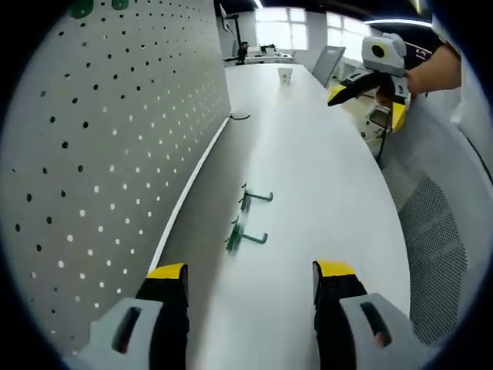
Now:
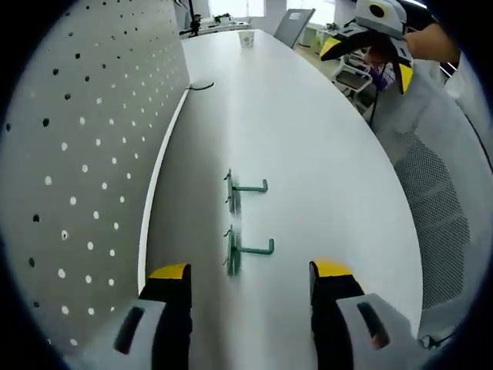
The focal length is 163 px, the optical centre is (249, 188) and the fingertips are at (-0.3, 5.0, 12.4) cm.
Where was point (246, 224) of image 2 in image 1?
[250, 222]
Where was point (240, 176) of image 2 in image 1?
[255, 187]
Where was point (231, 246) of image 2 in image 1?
[233, 230]
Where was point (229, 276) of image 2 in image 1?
[228, 252]
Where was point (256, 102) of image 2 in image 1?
[281, 135]
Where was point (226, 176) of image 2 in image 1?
[244, 185]
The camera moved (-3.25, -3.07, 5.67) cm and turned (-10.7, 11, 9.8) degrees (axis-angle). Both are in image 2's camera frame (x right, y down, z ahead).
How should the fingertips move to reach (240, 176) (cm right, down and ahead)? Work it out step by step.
In image 1: (255, 187)
Lens distortion: small
Corrected for the turn = (255, 187) rotated by (10.7, -11, -9.8) degrees = (220, 158)
Parallax in x = 220 - 240 = -20 px
Pixels from centre = 220 - 249 = -29 px
Depth = (focal length * move right - pixels from centre * move ahead) / parallax = (163 * (-3.25) - (-29) * 5.67) / (-20) = (-529.75 - (-164.43)) / (-20) = -365.32 / (-20) = 18.3 cm
Right of the camera = (x - centre x) * depth / focal length = (240 - 249) * 18.3 / 163 = -1.0 cm
Down from the camera = (y - centre y) * depth / focal length = (176 - 188) * 18.3 / 163 = -1.3 cm
Offset = (right, down, depth) - fingertips = (-1.0, -1.3, 18.3) - (-0.3, 5.0, 12.4) = (-0.7, -6.3, 5.9) cm
Would the fingertips close on that exact spot? no
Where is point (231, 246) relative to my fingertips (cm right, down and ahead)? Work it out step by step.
In image 1: (233, 230)
Lens distortion: small
Corrected for the turn = (233, 230) rotated by (10.7, -11, -9.8) degrees = (206, 204)
Parallax in y = 204 - 246 = -42 px
Pixels from centre = 204 - 188 = 16 px
Depth = (focal length * move down - pixels from centre * move ahead) / parallax = (163 * (-3.07) - 16 * 5.67) / (-42) = (-500.41 - 90.72) / (-42) = -591.13 / (-42) = 14.1 cm
Right of the camera ≈ -1.6 cm
Down from the camera ≈ 5.2 cm
Offset = (right, down, depth) - fingertips = (-1.6, 5.2, 14.1) - (-0.3, 5.0, 12.4) = (-1.3, 0.2, 1.7) cm
Would the fingertips close on that exact spot? no
